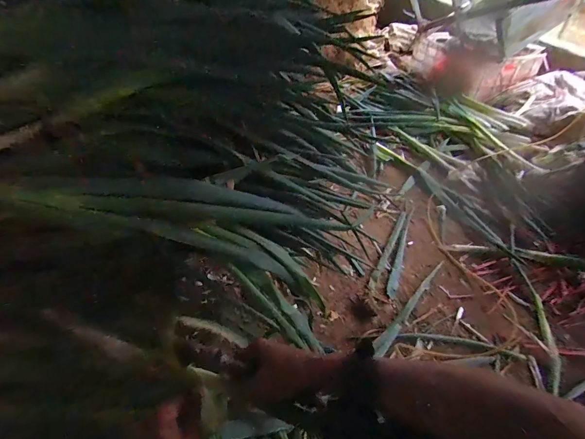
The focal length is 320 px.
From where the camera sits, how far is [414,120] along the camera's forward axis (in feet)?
5.473

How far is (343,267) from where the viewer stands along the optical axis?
1.078m

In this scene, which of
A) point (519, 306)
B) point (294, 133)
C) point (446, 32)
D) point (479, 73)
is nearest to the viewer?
point (294, 133)

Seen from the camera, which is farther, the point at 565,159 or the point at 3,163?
the point at 565,159

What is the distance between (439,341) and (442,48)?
1.738 meters

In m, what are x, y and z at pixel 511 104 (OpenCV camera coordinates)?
(1.073, -0.562, 1.564)

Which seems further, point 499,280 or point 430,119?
point 430,119

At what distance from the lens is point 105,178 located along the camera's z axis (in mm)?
593

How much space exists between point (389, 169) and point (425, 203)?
241 millimetres

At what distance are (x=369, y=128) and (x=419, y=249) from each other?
0.765 m

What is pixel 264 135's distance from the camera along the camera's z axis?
0.693 meters

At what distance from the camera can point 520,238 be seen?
1.256 m

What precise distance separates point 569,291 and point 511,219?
322 millimetres

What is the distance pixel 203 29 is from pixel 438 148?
1320 millimetres

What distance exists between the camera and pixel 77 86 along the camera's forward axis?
557mm

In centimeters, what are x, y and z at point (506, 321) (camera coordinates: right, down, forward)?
(67.0, 32.1, 100.4)

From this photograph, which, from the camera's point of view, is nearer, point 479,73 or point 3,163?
point 3,163

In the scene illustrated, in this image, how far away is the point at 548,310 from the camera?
1025 mm

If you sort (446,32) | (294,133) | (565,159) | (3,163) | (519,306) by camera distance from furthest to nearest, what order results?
(446,32) > (565,159) > (519,306) > (294,133) > (3,163)

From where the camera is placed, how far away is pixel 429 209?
132.2 centimetres

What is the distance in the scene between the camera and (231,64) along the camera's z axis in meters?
0.625

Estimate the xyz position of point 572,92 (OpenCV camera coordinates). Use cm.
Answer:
(126.1, -57.0, 143.9)

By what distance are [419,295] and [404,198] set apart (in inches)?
17.99
